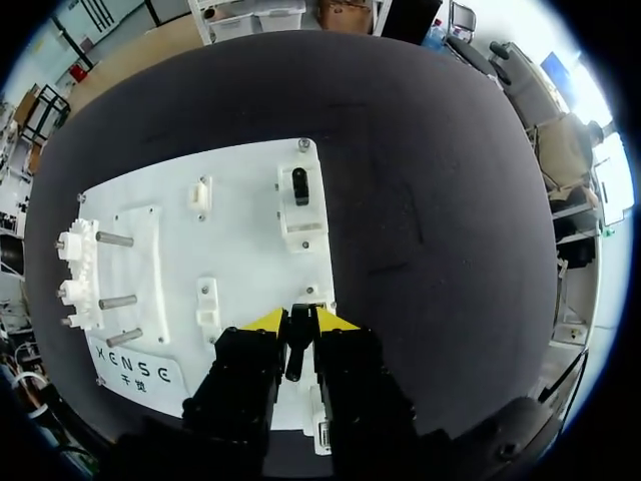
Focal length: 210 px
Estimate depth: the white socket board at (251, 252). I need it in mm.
Roughly 150 millimeters.

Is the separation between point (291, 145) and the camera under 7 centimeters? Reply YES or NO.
NO.

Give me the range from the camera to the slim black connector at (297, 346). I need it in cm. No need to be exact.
Roughly 10 centimeters.

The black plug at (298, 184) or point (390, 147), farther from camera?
Point (390, 147).

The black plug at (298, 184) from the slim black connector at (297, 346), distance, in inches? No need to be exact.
Roughly 3 inches.

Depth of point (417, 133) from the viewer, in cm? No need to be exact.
Roughly 18 centimeters.

